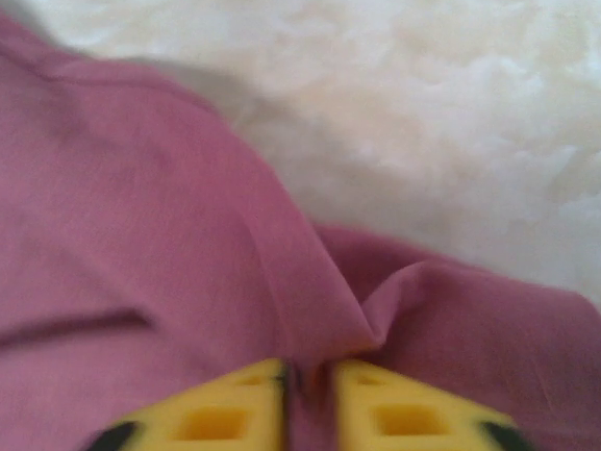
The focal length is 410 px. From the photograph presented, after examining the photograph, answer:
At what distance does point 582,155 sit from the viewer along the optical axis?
136 mm

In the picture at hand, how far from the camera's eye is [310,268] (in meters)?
0.12

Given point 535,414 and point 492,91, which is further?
point 492,91

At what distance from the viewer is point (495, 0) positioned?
145 mm

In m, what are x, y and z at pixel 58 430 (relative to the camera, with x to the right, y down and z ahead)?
(-0.072, 0.061, 0.122)

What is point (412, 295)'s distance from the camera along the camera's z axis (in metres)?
0.12

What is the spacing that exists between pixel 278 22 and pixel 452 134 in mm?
72

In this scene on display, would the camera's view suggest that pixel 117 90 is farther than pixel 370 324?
Yes

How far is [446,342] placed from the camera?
12.0cm

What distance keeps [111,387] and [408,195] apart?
110mm

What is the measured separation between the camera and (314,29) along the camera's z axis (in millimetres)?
144

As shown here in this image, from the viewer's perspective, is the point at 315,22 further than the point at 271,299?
Yes

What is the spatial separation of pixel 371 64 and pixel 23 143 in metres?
0.12

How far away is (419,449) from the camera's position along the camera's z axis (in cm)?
5.8

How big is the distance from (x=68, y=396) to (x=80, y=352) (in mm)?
13

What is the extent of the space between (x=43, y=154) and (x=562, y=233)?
17.3 centimetres

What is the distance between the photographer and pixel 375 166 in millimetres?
136

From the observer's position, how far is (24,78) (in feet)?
0.46

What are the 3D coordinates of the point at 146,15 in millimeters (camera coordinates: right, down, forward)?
(-55, -75, 145)

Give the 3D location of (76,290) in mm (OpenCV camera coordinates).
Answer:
(-70, 20, 128)

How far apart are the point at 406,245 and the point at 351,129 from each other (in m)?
0.04
